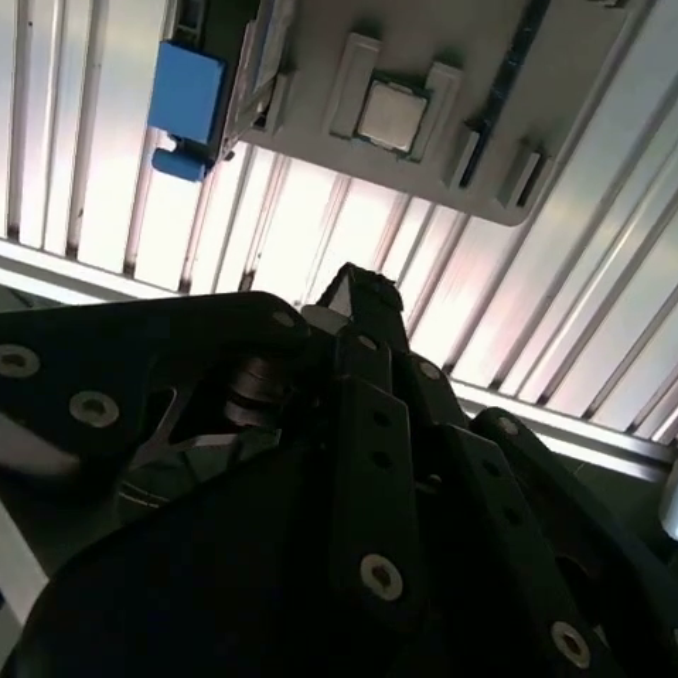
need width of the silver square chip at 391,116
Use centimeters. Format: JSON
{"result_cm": 3.1}
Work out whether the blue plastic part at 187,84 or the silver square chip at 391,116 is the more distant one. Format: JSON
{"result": "silver square chip"}
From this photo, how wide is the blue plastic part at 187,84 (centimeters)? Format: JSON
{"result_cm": 2.1}
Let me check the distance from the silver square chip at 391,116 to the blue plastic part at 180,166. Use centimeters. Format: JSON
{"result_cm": 16.6}
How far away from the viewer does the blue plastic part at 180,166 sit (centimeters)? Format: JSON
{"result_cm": 18.7}
